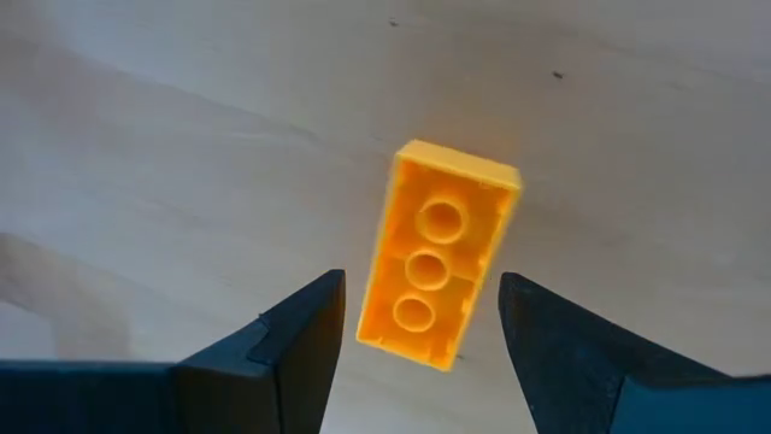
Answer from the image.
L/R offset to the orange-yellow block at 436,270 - right 0.2 centimeters
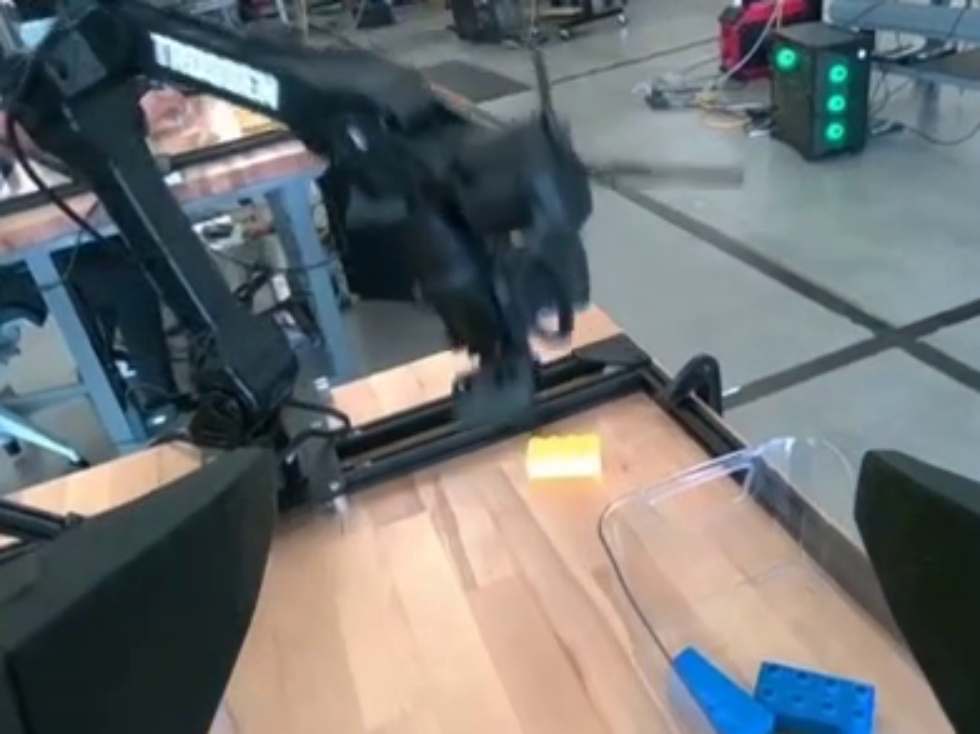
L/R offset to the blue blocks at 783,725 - right 15.8 centimeters
